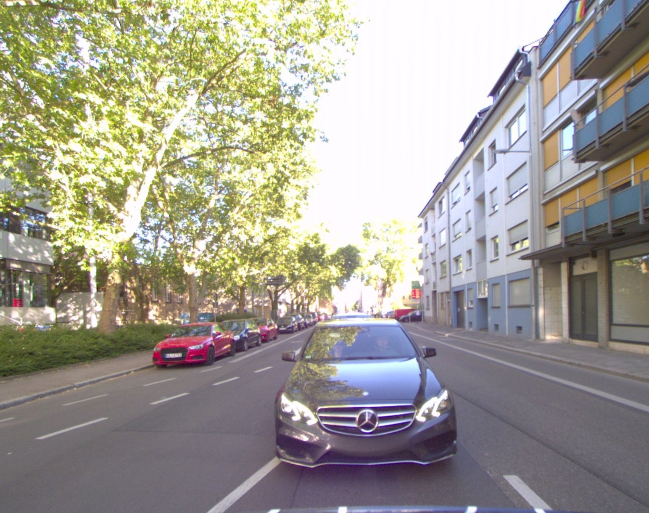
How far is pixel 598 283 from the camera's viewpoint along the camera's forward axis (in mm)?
12856

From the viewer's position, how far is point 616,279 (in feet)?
40.4

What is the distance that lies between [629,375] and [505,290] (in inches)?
495

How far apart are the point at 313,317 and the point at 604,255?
39571mm

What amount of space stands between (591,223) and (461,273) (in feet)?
59.7

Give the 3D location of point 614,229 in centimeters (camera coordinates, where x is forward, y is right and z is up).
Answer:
(1030, 796, 70)

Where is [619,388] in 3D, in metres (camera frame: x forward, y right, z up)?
(7.43, 6.27, -2.78)

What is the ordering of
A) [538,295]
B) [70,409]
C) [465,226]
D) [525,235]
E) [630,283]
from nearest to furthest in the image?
[70,409] < [630,283] < [538,295] < [525,235] < [465,226]

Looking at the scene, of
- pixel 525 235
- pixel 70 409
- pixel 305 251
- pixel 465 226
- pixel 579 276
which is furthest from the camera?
pixel 305 251

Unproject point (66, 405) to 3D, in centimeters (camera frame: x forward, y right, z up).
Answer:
(795, -540, -315)

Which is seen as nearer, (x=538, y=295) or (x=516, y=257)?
(x=538, y=295)

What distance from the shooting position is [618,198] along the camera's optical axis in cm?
1020

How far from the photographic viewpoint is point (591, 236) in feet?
37.0

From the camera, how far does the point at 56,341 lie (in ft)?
42.7

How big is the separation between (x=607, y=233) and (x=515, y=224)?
9323mm

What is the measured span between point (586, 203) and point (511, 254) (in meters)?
9.33

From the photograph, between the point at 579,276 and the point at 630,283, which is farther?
the point at 579,276

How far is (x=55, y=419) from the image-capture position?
6725mm

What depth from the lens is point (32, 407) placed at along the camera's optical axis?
7.92m

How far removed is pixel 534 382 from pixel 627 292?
22.2 feet

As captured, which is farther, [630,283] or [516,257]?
[516,257]

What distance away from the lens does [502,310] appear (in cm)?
2083

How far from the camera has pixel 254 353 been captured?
16.9 metres
